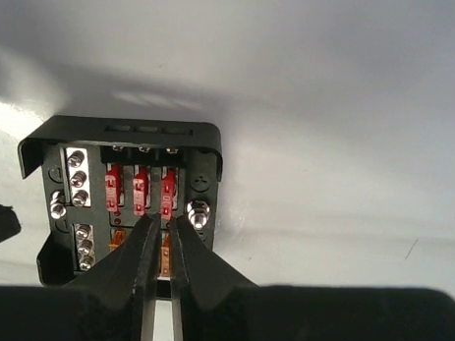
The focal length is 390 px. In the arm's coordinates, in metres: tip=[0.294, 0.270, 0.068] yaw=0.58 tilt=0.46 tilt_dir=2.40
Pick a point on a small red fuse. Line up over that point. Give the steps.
Small red fuse: pixel (114, 173)
Spot straight below the gripper: (165, 191)
Gap right in the picture ≈ -0.022 m
Gap up in the picture ≈ 0.008 m
Picture right, in the arm's axes = (cos(yaw), sin(yaw)) = (cos(0.58), sin(0.58)) = (0.836, 0.548)
Picture up, in the arm's axes = (-sin(yaw), cos(yaw)) = (-0.548, 0.836)
Move = gap right · picture right + gap up · picture up = -0.022 · (0.836, 0.548) + 0.008 · (-0.548, 0.836) = (-0.023, -0.005) m
Goal = tip + move = (0.294, 0.270) + (-0.023, -0.005) = (0.271, 0.265) m
Distance to move = √((-0.023)² + (-0.005)²) = 0.024 m
Already lined up (within 0.02 m)? 0.024 ≥ 0.02, so no
